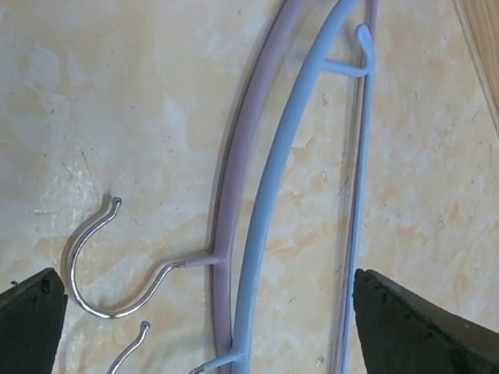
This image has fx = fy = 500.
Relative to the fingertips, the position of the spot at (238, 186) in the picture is higher.
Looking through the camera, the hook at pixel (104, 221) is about 22.1 cm away.
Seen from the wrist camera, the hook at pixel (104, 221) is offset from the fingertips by 4.7 cm left.
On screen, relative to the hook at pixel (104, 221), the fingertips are lower.
